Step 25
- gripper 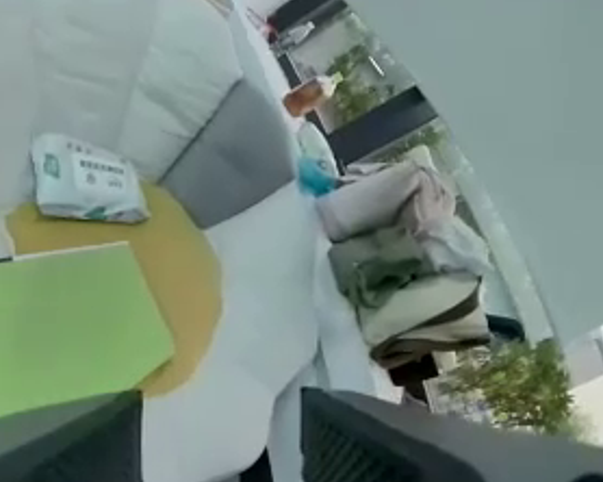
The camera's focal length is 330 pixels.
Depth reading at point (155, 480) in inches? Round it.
Approximately 13 inches.
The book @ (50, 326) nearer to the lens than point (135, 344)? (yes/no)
Yes.
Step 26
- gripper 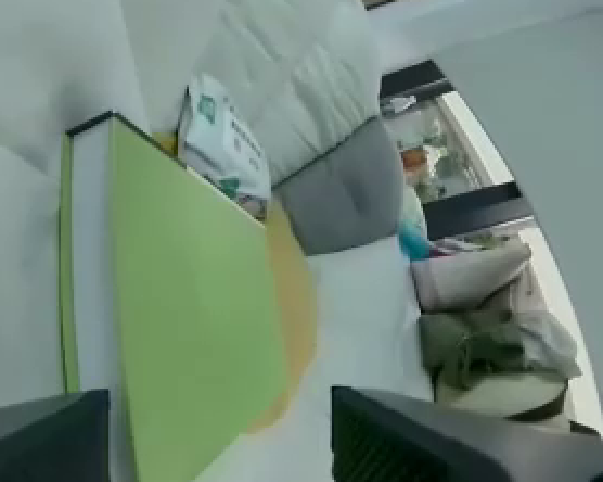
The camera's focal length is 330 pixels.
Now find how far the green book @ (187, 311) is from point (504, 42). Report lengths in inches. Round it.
Approximately 74 inches.
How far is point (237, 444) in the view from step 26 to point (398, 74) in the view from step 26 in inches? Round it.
Approximately 70 inches.
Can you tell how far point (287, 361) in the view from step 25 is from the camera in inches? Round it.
Approximately 24 inches.
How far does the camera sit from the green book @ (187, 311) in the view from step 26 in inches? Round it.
Approximately 6 inches.
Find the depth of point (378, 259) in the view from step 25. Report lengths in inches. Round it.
Approximately 24 inches.
